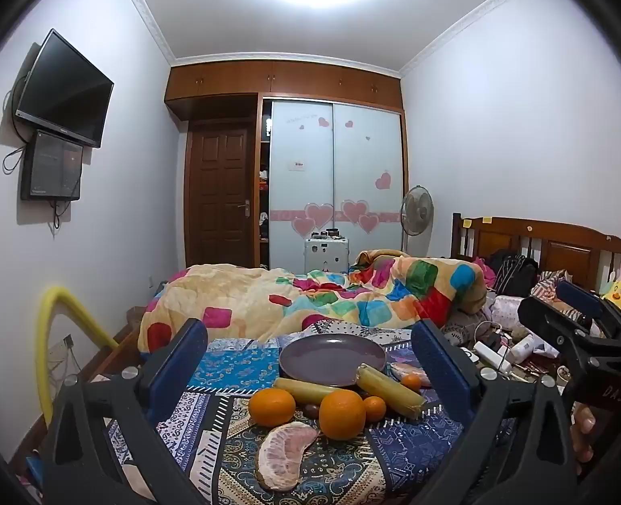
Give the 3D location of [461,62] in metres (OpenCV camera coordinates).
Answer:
(1.198, -1.496, 1.237)

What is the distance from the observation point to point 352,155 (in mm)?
2265

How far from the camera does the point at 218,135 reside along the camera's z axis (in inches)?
100.40

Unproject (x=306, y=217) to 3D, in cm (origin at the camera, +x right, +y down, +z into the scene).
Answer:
(-3.3, -32.7, 228.5)

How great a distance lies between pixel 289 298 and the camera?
917mm

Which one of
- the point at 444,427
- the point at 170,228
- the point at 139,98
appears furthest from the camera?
the point at 170,228

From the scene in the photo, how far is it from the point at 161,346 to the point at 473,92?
7.554 ft

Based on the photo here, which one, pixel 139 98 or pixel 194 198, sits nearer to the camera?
pixel 139 98

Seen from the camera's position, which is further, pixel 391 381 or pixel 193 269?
pixel 193 269

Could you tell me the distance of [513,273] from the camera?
3.006ft

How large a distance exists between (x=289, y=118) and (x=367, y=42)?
1.117 m

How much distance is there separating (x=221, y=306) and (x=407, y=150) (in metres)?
2.385

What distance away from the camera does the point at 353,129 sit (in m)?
2.230

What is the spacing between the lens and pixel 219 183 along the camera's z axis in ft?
8.636

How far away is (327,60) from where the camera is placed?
2.011 metres

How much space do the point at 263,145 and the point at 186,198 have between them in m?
1.151

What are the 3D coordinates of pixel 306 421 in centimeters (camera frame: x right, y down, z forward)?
(-0.5, 22.7, 27.6)

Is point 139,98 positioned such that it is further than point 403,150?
No

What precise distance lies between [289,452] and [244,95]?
2575 mm

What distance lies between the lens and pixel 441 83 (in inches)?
61.59

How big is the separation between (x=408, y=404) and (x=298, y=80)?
2.615m

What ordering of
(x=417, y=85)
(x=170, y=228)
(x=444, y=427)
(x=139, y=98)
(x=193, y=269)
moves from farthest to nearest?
(x=170, y=228) > (x=417, y=85) > (x=139, y=98) > (x=193, y=269) > (x=444, y=427)

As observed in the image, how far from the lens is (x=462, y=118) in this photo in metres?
1.438
